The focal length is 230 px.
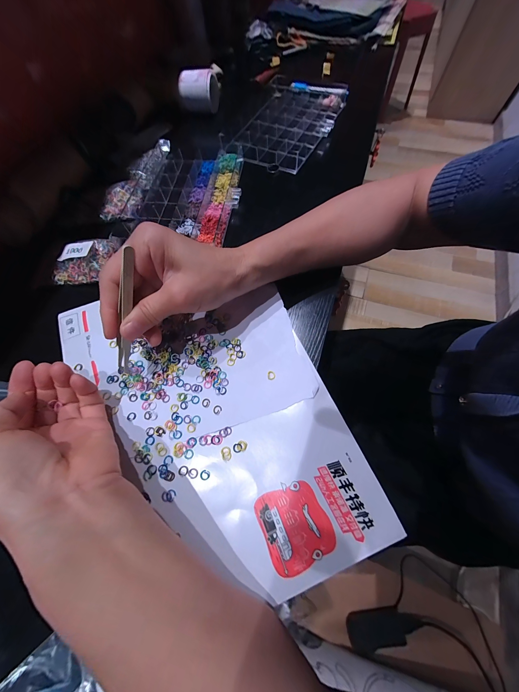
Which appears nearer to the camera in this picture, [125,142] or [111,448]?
[111,448]

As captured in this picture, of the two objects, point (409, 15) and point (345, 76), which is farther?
point (409, 15)

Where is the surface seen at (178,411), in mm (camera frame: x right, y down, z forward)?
(-79, 64, 227)

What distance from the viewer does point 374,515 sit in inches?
7.33

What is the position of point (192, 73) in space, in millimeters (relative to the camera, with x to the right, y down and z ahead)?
(-113, -458, 390)

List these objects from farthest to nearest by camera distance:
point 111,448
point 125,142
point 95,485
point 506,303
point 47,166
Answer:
1. point 506,303
2. point 125,142
3. point 47,166
4. point 111,448
5. point 95,485

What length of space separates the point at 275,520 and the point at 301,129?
55.2cm

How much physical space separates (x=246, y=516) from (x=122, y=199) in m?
0.423

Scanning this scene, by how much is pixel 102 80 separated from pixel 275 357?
0.521 m

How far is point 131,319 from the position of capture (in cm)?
18.9

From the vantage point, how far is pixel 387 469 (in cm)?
39.6

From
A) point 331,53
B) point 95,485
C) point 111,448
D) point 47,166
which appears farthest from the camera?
point 331,53

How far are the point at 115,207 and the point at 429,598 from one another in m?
1.021

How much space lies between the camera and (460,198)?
21.1cm

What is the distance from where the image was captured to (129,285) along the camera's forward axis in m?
0.183

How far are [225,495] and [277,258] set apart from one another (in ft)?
0.713

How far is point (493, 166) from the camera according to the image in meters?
0.193

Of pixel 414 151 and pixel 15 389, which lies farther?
pixel 414 151

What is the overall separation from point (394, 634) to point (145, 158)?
3.474 feet

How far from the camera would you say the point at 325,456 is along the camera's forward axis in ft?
0.667

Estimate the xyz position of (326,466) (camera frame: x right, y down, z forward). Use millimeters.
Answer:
(58, 104, 200)

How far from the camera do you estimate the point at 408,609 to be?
0.537 m

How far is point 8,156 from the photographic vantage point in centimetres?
31.0
